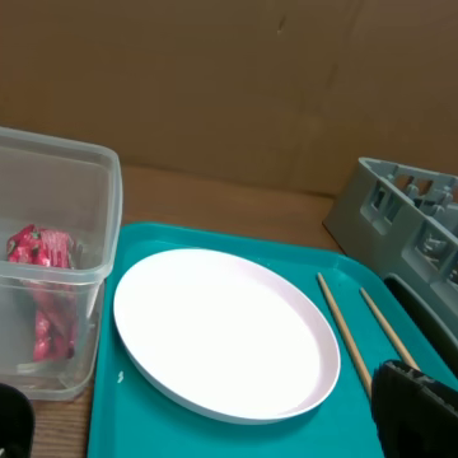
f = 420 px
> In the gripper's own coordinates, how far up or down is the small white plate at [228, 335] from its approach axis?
15.7 cm down.
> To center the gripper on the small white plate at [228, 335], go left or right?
Right.
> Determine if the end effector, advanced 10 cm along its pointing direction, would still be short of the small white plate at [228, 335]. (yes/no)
Yes.
